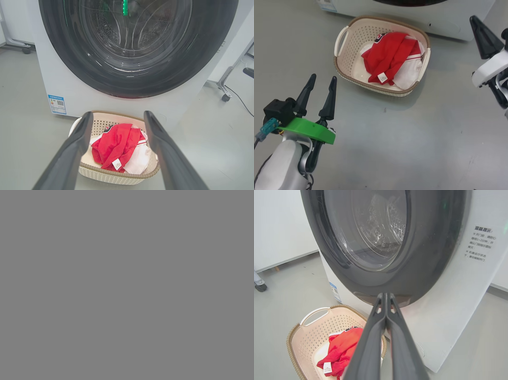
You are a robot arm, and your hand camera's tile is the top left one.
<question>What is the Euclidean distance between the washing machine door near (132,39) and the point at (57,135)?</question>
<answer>Approximately 469 millimeters.</answer>
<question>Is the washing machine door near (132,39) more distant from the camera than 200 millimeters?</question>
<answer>yes</answer>
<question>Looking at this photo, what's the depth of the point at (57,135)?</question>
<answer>510 millimeters.</answer>
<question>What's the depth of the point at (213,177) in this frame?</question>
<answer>Estimated at 523 millimeters.</answer>
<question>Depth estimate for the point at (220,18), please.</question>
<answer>I'd estimate 299 millimeters.</answer>
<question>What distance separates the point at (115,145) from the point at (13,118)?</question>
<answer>Somewhere around 473 millimeters.</answer>
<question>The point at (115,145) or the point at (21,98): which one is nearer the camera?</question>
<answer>That's the point at (115,145).</answer>
